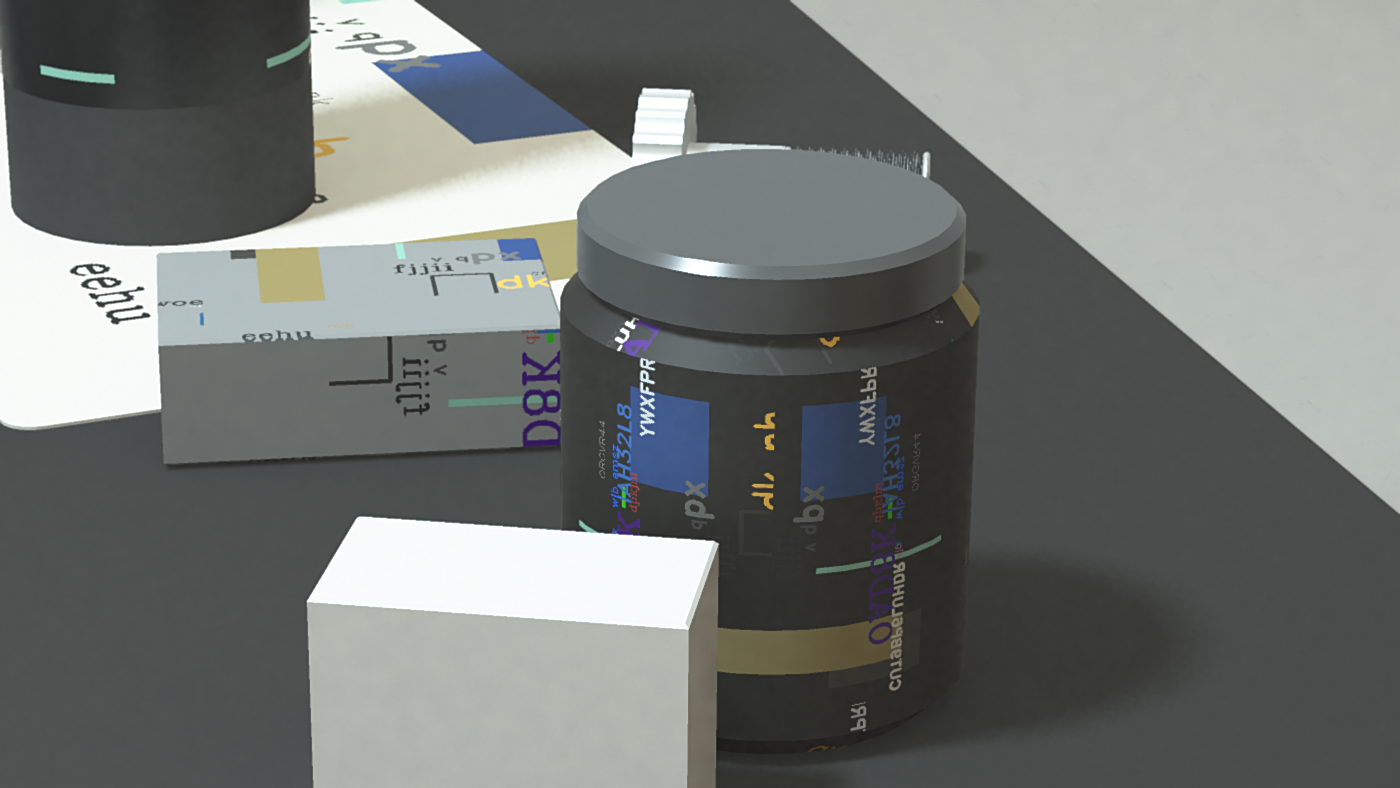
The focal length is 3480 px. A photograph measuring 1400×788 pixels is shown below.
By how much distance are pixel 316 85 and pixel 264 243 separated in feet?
0.511

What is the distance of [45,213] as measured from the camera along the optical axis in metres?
0.980

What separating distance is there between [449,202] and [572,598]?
393 millimetres

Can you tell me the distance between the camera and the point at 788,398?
2.162 feet

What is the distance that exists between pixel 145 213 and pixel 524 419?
18.4 cm

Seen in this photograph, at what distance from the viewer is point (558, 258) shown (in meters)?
0.967

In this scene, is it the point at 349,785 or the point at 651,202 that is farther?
the point at 651,202

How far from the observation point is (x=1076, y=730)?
70.4 cm

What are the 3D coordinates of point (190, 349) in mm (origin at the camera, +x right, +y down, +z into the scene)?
(-119, -10, 815)

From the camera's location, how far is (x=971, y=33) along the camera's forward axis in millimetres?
4352

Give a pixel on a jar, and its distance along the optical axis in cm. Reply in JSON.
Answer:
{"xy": [784, 422], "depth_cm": 66.1}

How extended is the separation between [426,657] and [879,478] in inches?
3.85

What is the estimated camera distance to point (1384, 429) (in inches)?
123.45

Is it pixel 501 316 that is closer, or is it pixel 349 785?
pixel 349 785

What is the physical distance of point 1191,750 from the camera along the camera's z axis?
69.7 cm

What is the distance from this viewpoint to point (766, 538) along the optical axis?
0.669 m

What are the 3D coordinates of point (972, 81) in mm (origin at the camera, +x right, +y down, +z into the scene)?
(326, -373, 4155)

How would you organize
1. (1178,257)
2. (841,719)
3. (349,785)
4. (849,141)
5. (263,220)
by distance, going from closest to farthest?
(349,785) < (841,719) < (263,220) < (849,141) < (1178,257)
